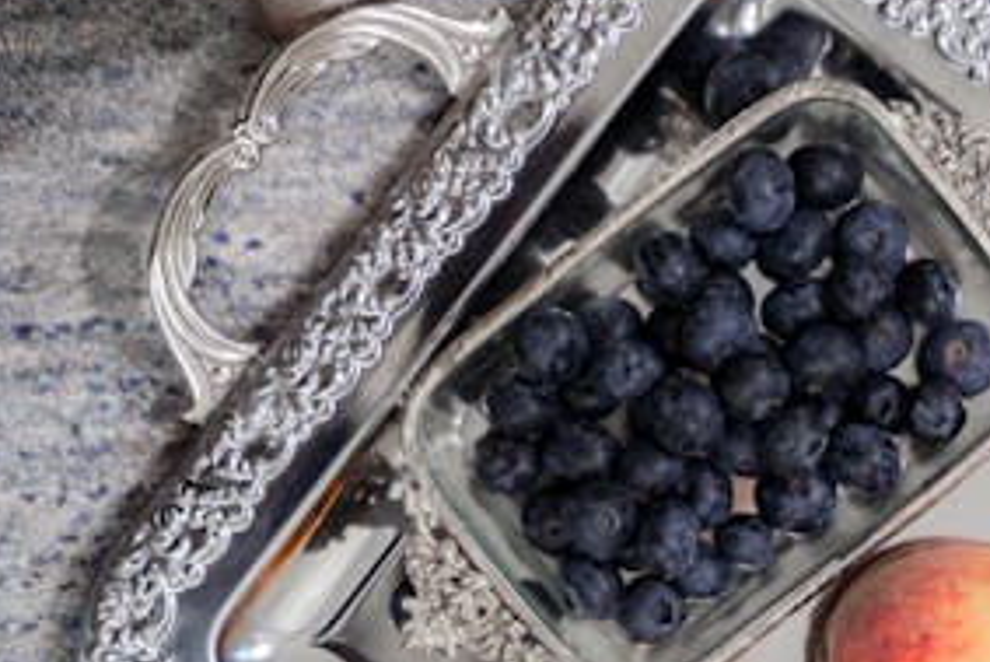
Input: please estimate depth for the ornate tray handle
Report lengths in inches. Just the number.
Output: 26.0
